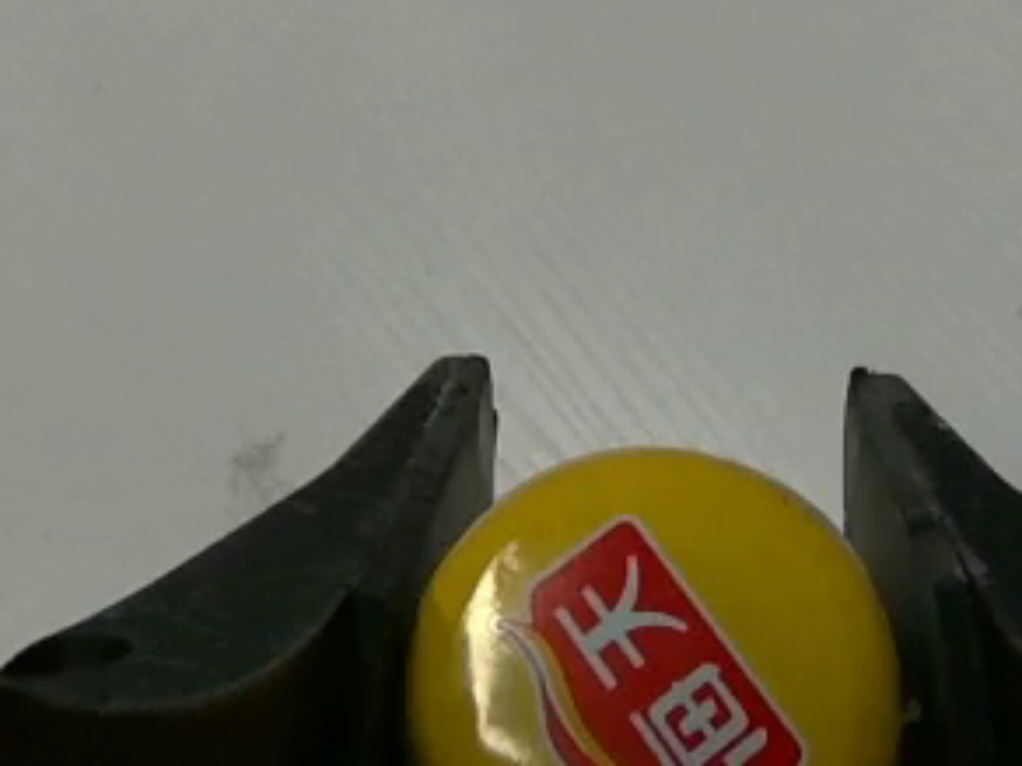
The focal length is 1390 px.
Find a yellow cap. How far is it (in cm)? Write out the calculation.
Position in the image: (652, 680)
Edges: (411, 717), (897, 717)
Size in the image = 897 - 411 = 486 px
True size ≈ 3.1 cm
Depth = focal length · true size / size in the image = 1390 · 3.1 / 486 = 8.9 cm
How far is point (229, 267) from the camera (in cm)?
31.5
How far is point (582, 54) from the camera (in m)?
0.327
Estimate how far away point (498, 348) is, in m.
0.299
